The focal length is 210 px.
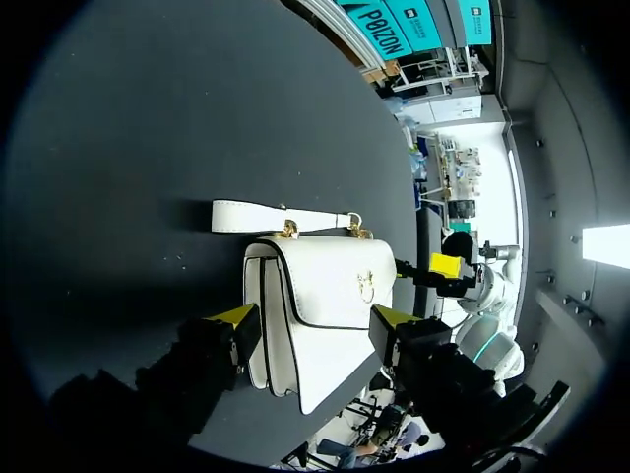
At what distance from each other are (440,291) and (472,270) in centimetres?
6.4

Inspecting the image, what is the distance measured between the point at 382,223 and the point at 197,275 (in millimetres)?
352

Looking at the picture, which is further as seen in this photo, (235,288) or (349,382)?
(349,382)

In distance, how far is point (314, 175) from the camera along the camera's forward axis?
233 mm

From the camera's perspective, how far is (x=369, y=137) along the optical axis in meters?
0.38

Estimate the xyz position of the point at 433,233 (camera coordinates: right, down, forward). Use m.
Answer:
(0.728, -0.012, 1.129)

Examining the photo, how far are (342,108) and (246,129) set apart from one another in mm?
207

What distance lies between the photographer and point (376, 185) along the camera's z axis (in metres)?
0.39

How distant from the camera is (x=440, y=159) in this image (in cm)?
355.3

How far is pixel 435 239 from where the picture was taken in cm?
119.8

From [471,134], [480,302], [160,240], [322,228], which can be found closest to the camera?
[160,240]

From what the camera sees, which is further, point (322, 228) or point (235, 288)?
point (322, 228)

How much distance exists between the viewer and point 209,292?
0.438 ft

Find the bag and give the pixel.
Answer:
(325,297)

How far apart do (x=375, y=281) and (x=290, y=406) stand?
0.613 ft

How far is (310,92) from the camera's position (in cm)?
23.4

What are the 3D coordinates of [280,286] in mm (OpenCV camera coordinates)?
(-23, 34, 136)

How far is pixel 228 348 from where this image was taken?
0.228 feet
